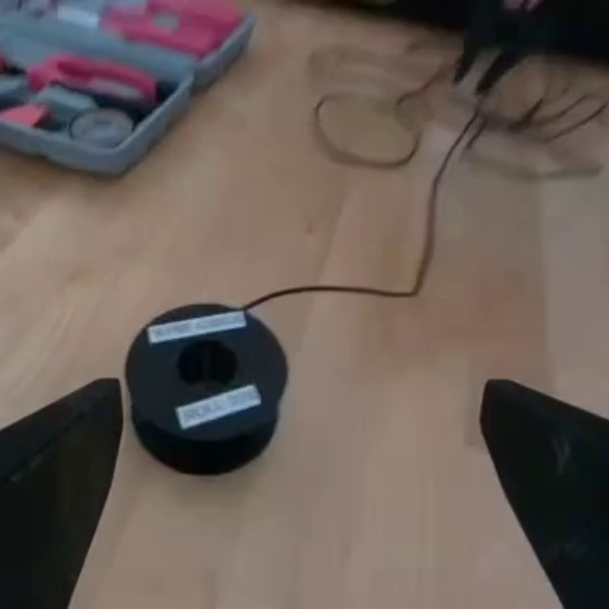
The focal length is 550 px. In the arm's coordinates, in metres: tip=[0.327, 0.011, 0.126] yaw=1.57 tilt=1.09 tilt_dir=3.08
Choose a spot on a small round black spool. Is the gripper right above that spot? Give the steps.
Small round black spool: at (185, 371)
Spot straight below the gripper: (239, 594)
Offset right in the image ≈ -0.027 m
Offset up in the image ≈ 0.078 m
Image right, in the arm's axes = (cos(yaw), sin(yaw)) = (cos(1.57), sin(1.57)) = (0.001, 1.000)
Image up, in the arm's axes = (-sin(yaw), cos(yaw)) = (-1.000, 0.001)
Move = offset right × image right + offset up × image up = -0.027 × (0.001, 1.000) + 0.078 × (-1.000, 0.001) = (-0.078, -0.027) m
Goal = tip + move = (0.327, 0.011) + (-0.078, -0.027) = (0.249, -0.016) m
Distance to move = √((-0.078)² + (-0.027)²) = 0.083 m
Lined up (within 0.02 m)? 0.083 ≥ 0.02, so no
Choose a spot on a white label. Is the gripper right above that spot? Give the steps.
White label: at (230, 403)
Spot straight below the gripper: (239, 594)
Offset right in the image ≈ -0.008 m
Offset up in the image ≈ 0.061 m
Image right, in the arm's axes = (cos(yaw), sin(yaw)) = (cos(1.57), sin(1.57)) = (0.001, 1.000)
Image up, in the arm's axes = (-sin(yaw), cos(yaw)) = (-1.000, 0.001)
Move = offset right × image right + offset up × image up = -0.008 × (0.001, 1.000) + 0.061 × (-1.000, 0.001) = (-0.061, -0.008) m
Goal = tip + move = (0.327, 0.011) + (-0.061, -0.008) = (0.266, 0.003) m
Distance to move = √((-0.061)² + (-0.008)²) = 0.062 m
Lined up (within 0.02 m)? 0.062 ≥ 0.02, so no
